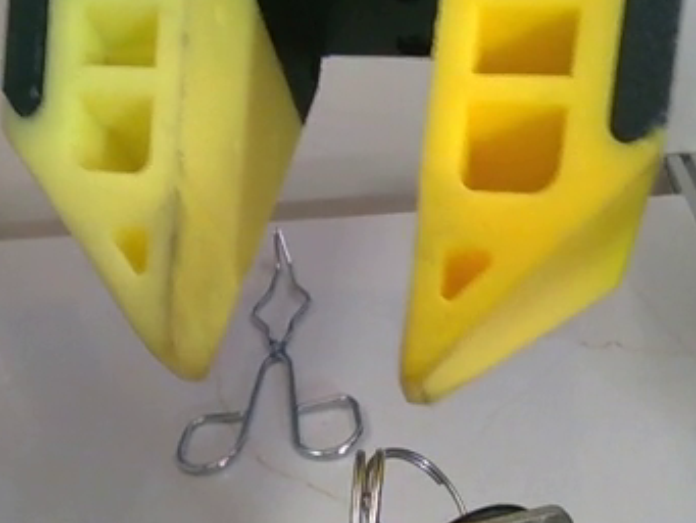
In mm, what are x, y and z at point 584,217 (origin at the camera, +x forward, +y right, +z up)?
(85, 25, 5)

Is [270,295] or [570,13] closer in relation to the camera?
[570,13]

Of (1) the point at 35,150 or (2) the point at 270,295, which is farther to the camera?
(2) the point at 270,295

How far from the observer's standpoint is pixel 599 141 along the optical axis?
8.5 centimetres

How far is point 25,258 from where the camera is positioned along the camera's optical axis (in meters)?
0.71

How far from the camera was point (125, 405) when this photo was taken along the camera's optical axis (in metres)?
0.49

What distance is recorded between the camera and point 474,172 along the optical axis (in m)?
0.09

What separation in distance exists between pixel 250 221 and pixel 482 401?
0.34 meters

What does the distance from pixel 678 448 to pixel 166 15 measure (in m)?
0.37

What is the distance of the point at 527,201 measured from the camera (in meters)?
0.09

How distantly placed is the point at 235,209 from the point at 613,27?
5.8 cm

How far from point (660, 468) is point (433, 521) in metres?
0.11

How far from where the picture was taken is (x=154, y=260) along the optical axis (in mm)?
97

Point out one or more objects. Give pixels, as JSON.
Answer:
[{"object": "bent wire clip", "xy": [276, 354]}, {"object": "small silver split ring", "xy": [368, 499]}]

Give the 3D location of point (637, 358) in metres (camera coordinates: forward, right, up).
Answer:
(0.456, 0.165, -0.055)

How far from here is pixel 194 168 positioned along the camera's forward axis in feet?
0.34

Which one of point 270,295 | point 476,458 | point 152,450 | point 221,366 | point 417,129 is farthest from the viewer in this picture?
point 417,129

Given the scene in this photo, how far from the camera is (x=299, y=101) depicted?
0.15 meters
